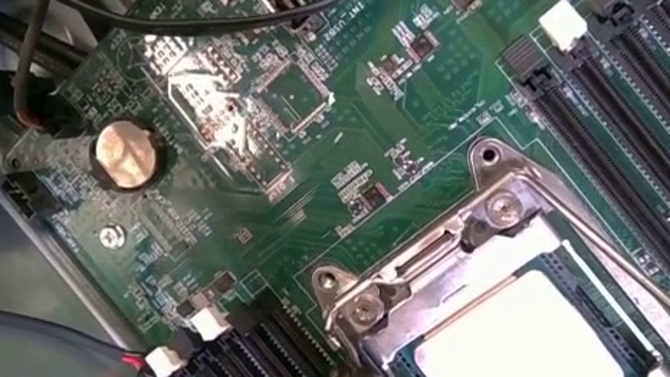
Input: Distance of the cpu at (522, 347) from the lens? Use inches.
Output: Somewhere near 5.8 inches.
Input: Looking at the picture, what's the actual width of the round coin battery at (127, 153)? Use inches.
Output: I'd estimate 0.8 inches.
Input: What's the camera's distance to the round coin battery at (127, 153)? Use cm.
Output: It's roughly 16.6 centimetres from the lens.
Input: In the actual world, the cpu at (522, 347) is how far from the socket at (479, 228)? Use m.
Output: Roughly 0.033 metres in a straight line.
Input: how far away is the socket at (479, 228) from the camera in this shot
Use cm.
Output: It's 14.5 centimetres away.
